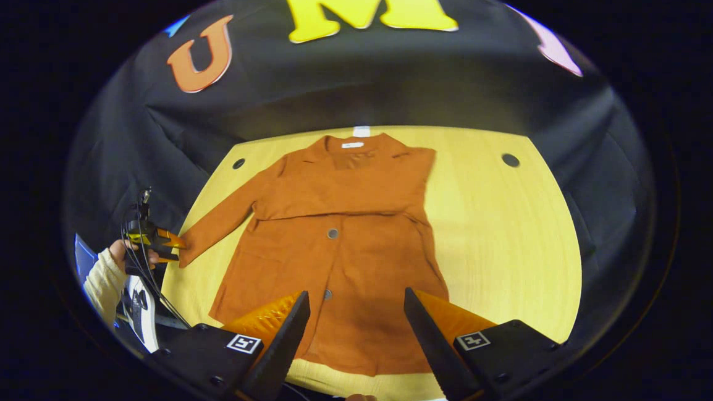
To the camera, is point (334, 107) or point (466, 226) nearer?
point (466, 226)

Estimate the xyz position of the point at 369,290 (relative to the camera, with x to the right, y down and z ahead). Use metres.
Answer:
(0.020, 0.160, 0.284)

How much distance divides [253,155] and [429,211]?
618 mm

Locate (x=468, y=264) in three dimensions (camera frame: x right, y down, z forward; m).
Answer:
(0.192, 0.123, 0.286)

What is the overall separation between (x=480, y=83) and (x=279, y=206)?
59.2 centimetres

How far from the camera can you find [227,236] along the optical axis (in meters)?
0.41

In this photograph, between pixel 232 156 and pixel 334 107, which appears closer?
pixel 334 107

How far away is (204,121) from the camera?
0.51 m

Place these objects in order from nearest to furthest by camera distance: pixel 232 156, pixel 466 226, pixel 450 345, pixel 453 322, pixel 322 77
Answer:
1. pixel 450 345
2. pixel 453 322
3. pixel 466 226
4. pixel 322 77
5. pixel 232 156

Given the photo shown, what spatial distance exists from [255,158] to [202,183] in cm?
36.1

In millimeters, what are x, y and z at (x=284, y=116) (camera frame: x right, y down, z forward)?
(-221, -297, 537)

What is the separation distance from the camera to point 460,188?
38.7cm

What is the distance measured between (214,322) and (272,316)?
377 millimetres

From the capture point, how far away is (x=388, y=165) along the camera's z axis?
1.446ft

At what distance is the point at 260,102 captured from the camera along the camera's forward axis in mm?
461

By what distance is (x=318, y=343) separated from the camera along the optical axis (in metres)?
0.23

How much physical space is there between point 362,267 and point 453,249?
163mm

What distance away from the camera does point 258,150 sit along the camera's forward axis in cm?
64.8

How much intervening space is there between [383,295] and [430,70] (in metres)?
0.52

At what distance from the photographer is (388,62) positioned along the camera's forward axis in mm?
334

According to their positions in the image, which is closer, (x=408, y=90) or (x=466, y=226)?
(x=466, y=226)

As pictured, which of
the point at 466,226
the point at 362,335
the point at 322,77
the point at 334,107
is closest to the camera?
the point at 362,335

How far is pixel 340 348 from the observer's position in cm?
22.4
